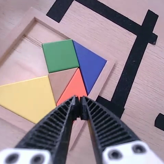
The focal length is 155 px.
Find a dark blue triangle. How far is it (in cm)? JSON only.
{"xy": [90, 65], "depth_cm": 18.5}
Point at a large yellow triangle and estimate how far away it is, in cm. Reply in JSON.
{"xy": [22, 97], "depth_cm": 15.9}
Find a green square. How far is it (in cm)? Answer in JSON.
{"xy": [59, 55], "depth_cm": 17.9}
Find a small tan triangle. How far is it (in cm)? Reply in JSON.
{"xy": [60, 82], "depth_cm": 17.1}
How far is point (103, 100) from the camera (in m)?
0.185
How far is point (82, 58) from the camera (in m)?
0.185
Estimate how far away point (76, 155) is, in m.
0.164
